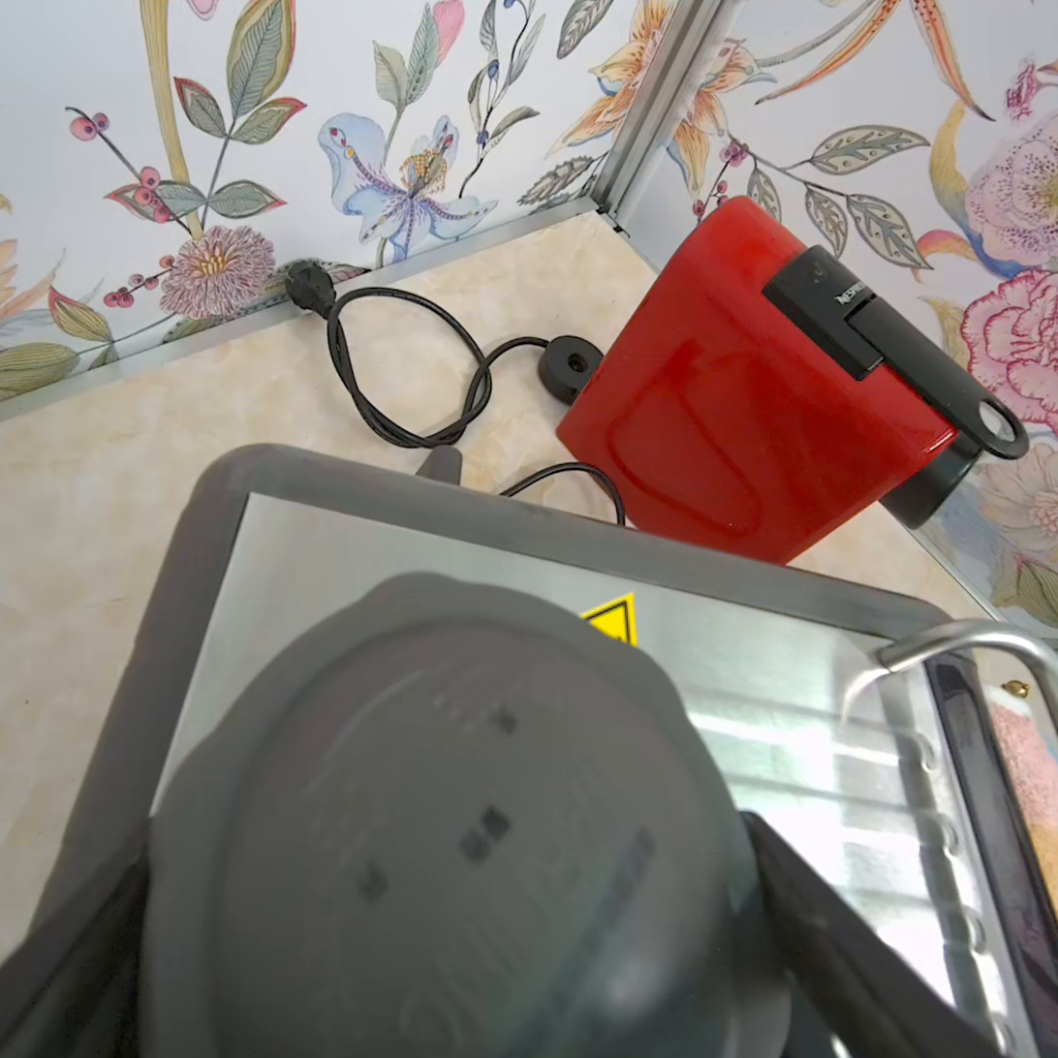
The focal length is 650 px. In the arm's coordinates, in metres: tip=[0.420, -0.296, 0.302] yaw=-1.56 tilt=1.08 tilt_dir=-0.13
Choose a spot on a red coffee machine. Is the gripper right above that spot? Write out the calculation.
Red coffee machine: at (770, 405)
Going straight down, the gripper lands at: (456, 853)
Gap right in the image: about 0.233 m
Gap up in the image: about 0.245 m
Image right, in the arm's axes = (cos(yaw), sin(yaw)) = (cos(-1.56), sin(-1.56)) = (0.011, -1.000)
Image up, in the arm's axes = (-sin(yaw), cos(yaw)) = (1.000, 0.011)
Move = gap right * image right + gap up * image up = 0.233 * (0.011, -1.000) + 0.245 * (1.000, 0.011) = (0.248, -0.230) m
Goal = tip + move = (0.420, -0.296) + (0.248, -0.230) = (0.668, -0.526) m
Distance to move = sqrt(0.248^2 + (-0.230)^2) = 0.338 m
Lined up (within 0.02 m)? 0.338 >= 0.02, so no
